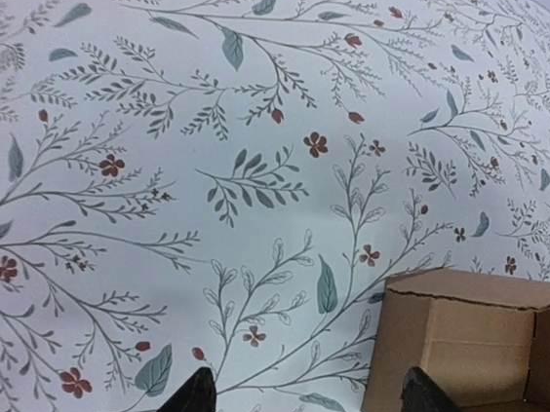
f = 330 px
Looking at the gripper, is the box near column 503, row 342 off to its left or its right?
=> Right.
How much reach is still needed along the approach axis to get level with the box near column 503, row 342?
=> ~10.6 cm.
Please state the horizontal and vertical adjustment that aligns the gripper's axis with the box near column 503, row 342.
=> 16.4 cm right, then 10.9 cm down.
